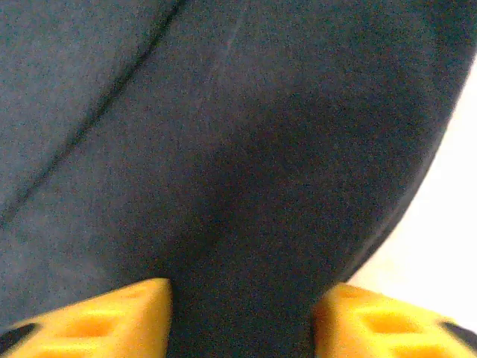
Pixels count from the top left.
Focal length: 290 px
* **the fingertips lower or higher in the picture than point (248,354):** higher
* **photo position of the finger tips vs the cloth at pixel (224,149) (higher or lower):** lower
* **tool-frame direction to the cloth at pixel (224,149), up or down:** up
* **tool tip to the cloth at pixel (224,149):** 1.8 inches
